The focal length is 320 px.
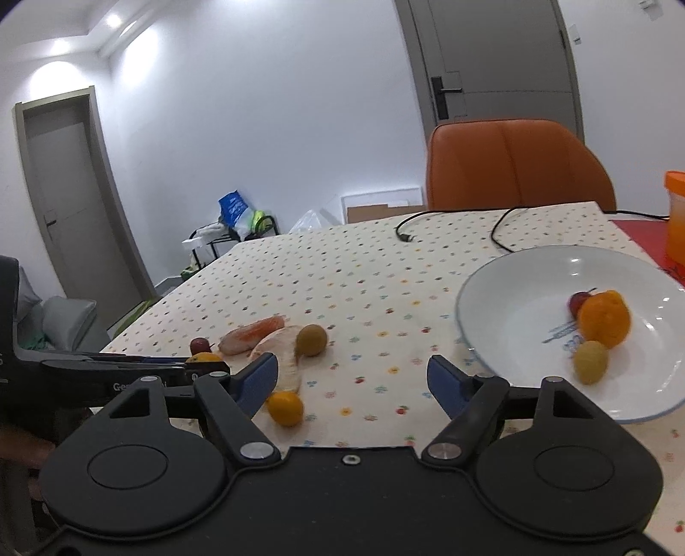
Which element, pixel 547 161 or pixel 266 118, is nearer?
pixel 547 161

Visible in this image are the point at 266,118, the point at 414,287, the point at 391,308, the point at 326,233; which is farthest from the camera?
the point at 266,118

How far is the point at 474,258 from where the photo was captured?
1.169ft

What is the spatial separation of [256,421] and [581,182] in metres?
0.753

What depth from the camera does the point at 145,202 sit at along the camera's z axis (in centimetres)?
224.8

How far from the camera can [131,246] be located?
224.8 centimetres

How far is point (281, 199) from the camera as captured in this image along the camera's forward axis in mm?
1918

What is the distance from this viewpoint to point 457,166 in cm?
57.2

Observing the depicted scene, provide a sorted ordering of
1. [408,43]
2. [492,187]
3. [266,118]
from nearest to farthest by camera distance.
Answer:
[492,187], [408,43], [266,118]

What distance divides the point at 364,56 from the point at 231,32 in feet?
2.929

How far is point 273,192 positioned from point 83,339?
141.1 cm

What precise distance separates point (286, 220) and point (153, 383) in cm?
198.3

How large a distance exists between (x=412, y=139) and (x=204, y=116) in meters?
1.364

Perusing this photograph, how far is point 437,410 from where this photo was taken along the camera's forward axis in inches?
7.29

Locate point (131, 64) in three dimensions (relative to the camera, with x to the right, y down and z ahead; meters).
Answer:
(-1.780, -1.771, 1.656)

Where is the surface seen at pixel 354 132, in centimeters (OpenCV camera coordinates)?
(1.7, -82.0, 160.5)

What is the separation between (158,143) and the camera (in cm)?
194.3

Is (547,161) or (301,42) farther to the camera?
(301,42)

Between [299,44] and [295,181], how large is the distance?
0.847m

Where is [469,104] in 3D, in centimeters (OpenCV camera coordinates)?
(59.5, -91.0, 136.2)

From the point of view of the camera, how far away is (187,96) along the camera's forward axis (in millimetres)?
1710

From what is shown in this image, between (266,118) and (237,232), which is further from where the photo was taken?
(237,232)

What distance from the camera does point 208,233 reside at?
1953mm
